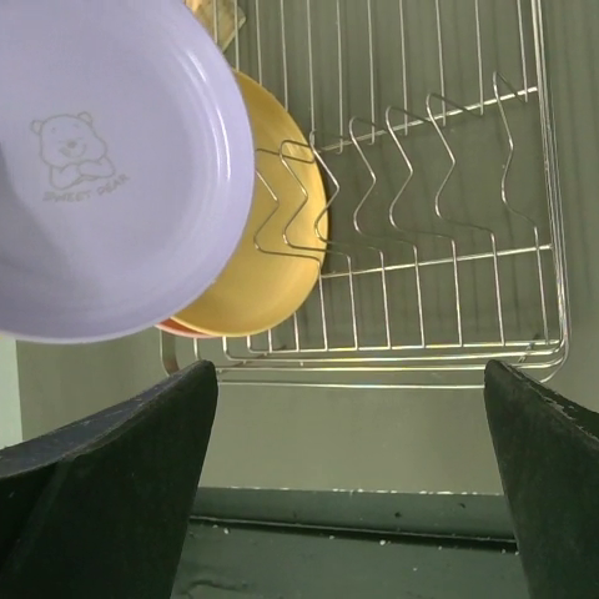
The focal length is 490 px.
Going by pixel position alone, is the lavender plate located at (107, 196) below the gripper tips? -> No.
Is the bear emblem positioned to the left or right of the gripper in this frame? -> Hmm, left.
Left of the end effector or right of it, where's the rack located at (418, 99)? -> Right, as far as I can tell.
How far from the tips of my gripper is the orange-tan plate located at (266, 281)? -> 25.1 cm, roughly.
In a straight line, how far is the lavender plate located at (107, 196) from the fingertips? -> About 20.1 cm.
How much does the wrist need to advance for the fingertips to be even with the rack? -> About 30.6 cm.
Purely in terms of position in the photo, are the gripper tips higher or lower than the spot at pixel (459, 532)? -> In the photo, the gripper tips appear higher than the spot at pixel (459, 532).
